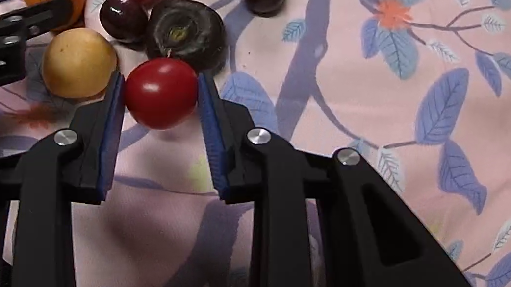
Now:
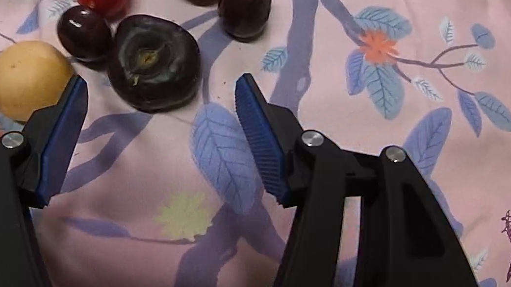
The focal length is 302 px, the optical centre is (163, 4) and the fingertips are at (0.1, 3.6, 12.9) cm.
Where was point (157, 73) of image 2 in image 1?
[186, 45]
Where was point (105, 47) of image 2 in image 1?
[142, 29]
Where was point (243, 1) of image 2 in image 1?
out of view
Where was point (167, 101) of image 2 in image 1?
[197, 70]
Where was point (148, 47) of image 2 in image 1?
[178, 24]
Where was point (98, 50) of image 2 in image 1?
[136, 32]
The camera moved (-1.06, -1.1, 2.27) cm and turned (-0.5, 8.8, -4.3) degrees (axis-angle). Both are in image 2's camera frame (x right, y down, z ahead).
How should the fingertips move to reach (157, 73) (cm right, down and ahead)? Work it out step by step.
Match in image 1: (186, 45)
Lens distortion: small
With the camera's turn undone = (186, 45) rotated by (0.5, -8.8, 4.3) degrees = (137, 42)
Disparity in y = 42 − 73 = -31 px
Pixels from centre = 42 − 4 = 38 px
Depth = (focal length × move down − pixels from centre × move ahead) ÷ disparity = (302 × (-1.1) − 38 × 2.27) ÷ (-31) = (-332.2 − 86.26) ÷ (-31) = -418.46 ÷ (-31) = 13.5 cm
Right of the camera = (x − centre x) × depth ÷ focal length = (157 − 163) × 13.5 ÷ 302 = -0.3 cm
Down from the camera = (y − centre y) × depth ÷ focal length = (73 − 4) × 13.5 ÷ 302 = 3.1 cm
Offset = (right, down, depth) − fingertips = (-0.3, 3.1, 13.5) − (0.1, 3.6, 12.9) = (-0.4, -0.5, 0.6) cm
Would the fingertips close on that exact spot? maybe
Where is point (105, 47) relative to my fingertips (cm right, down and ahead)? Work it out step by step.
Match in image 1: (142, 29)
Lens distortion: small
With the camera's turn undone = (142, 29) rotated by (0.5, -8.8, 4.3) degrees = (93, 23)
Disparity in y = 23 − 47 = -24 px
Pixels from centre = 23 − 4 = 19 px
Depth = (focal length × move down − pixels from centre × move ahead) ÷ disparity = (302 × (-1.1) − 19 × 2.27) ÷ (-24) = (-332.2 − 43.13) ÷ (-24) = -375.33 ÷ (-24) = 15.6 cm
Right of the camera = (x − centre x) × depth ÷ focal length = (105 − 163) × 15.6 ÷ 302 = -3.0 cm
Down from the camera = (y − centre y) × depth ÷ focal length = (47 − 4) × 15.6 ÷ 302 = 2.2 cm
Offset = (right, down, depth) − fingertips = (-3.0, 2.2, 15.6) − (0.1, 3.6, 12.9) = (-3.1, -1.4, 2.7) cm
Would the fingertips close on that exact spot? no
